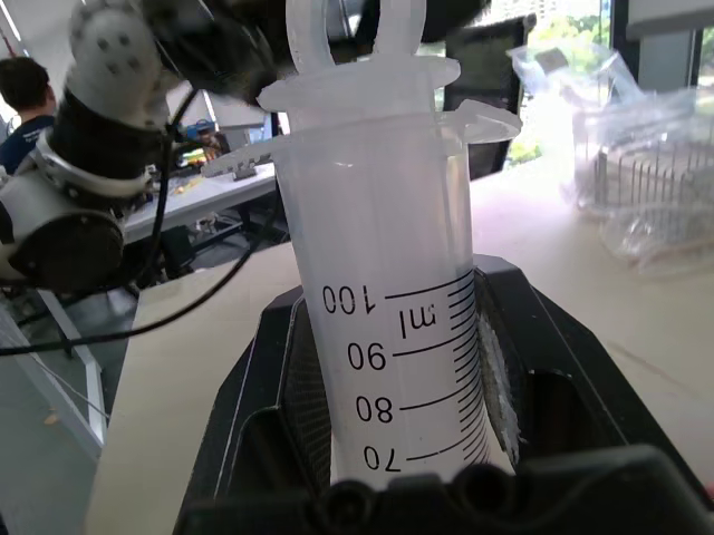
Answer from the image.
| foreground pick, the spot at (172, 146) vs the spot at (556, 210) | The spot at (172, 146) |
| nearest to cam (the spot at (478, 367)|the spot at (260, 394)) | The spot at (260, 394) |
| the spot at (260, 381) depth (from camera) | 2.6 inches |
